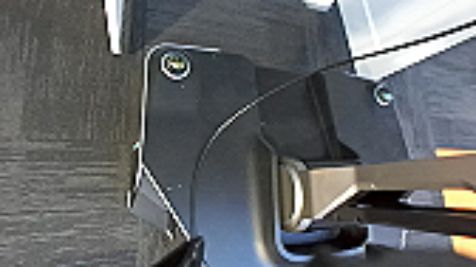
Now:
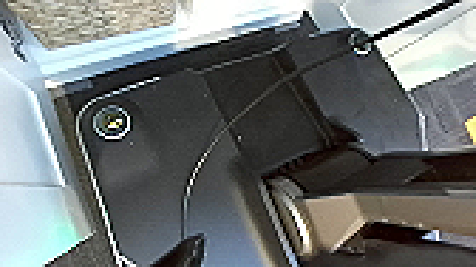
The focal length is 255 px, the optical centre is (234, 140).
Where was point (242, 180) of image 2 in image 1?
[256, 151]
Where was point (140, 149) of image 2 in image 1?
[187, 94]
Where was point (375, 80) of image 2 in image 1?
[385, 128]
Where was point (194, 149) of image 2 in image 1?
[227, 112]
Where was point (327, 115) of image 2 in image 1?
[339, 135]
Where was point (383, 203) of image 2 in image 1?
[377, 168]
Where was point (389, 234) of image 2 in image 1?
[370, 206]
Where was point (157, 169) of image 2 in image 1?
[194, 113]
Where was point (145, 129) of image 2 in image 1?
[197, 81]
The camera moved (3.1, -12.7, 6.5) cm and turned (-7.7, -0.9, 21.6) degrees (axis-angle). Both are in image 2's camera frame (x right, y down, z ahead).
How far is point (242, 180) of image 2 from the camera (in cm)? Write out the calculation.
Same point in image 1: (256, 151)
Lens distortion: small
With the camera's turn undone = (256, 151) rotated by (7.7, 0.9, -21.6) degrees = (256, 108)
Parallax in y = 108 − 180 = -72 px
Pixels from centre = 108 − 140 = -32 px
Depth = (focal length × move down − pixels from centre × move ahead) ÷ parallax = (255 × (-12.7) − (-32) × 6.5) ÷ (-72) = (-3238.5 − (-208)) ÷ (-72) = -3030.5 ÷ (-72) = 42.1 cm
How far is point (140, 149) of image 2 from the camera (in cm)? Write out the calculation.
Same point in image 1: (187, 94)
Lens distortion: small
With the camera's turn undone = (187, 94) rotated by (7.7, 0.9, -21.6) degrees = (169, 79)
Parallax in y = 79 − 149 = -70 px
Pixels from centre = 79 − 140 = -61 px
Depth = (focal length × move down − pixels from centre × move ahead) ÷ parallax = (255 × (-12.7) − (-61) × 6.5) ÷ (-70) = (-3238.5 − (-396.5)) ÷ (-70) = -2842 ÷ (-70) = 40.6 cm
